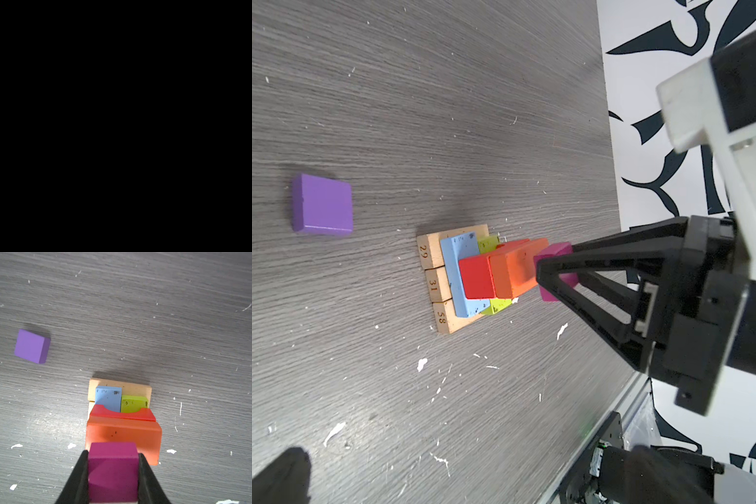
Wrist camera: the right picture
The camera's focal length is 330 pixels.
What left-right and up-down translation of the end effector aligns it with the purple block at column 321, row 203, leaving depth alone? Give it in centimetres. No need to be exact. Answer in a sentence.
Answer: In the wrist camera view, aligning the jaws with the purple block at column 321, row 203 takes a move of 8 centimeters to the left and 4 centimeters up.
Camera-to-purple block at column 321, row 203 range? Give it in centimetres. No need to be exact. Answer in a sentence.
Answer: The camera is separated from the purple block at column 321, row 203 by 19 centimeters.
